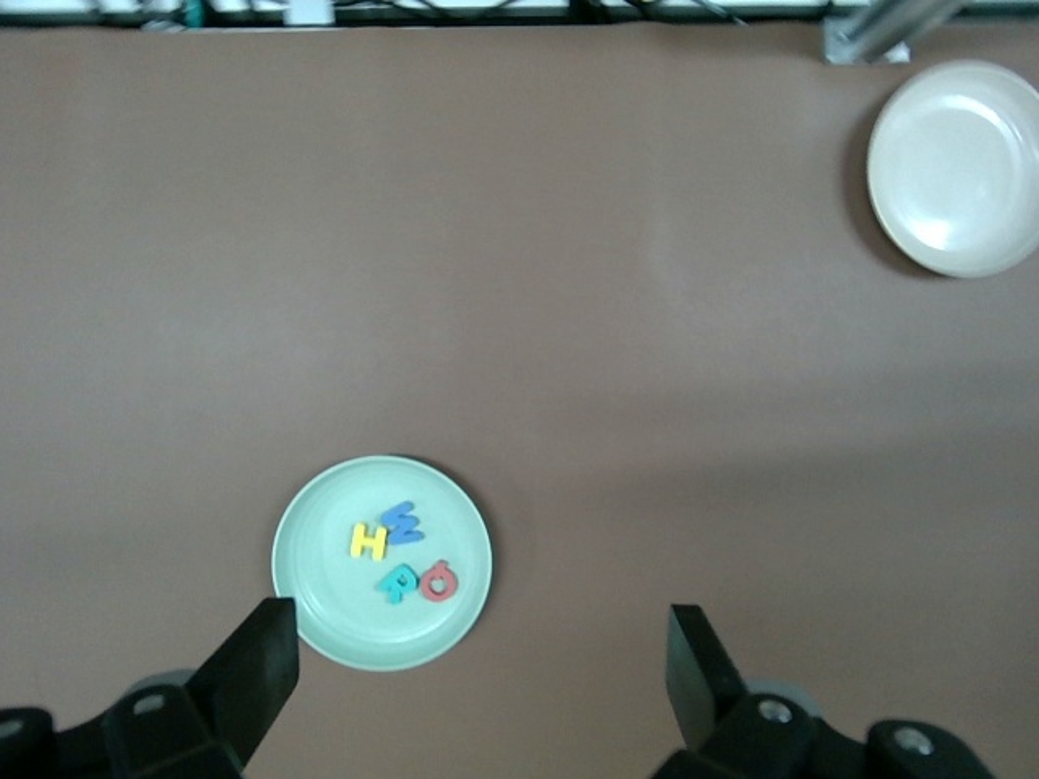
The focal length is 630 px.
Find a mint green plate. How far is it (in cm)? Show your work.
Position in the image: (325, 602)
Endpoints: (271, 563), (492, 563)
Size in the image = 492 - 271 = 221 px
Actual size ≈ 20.0 cm
Depth = focal length · actual size / size in the image = 630 · 20.0 / 221 = 57.0 cm
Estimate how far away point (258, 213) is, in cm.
57.5
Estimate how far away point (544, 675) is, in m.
0.611
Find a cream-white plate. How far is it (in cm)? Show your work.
Position in the image: (955, 167)
Endpoints: (952, 62), (952, 276)
Size in the image = 276 - 62 = 214 px
Actual size ≈ 20.0 cm
Depth = focal length · actual size / size in the image = 630 · 20.0 / 214 = 58.9 cm
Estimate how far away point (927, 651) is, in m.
0.642
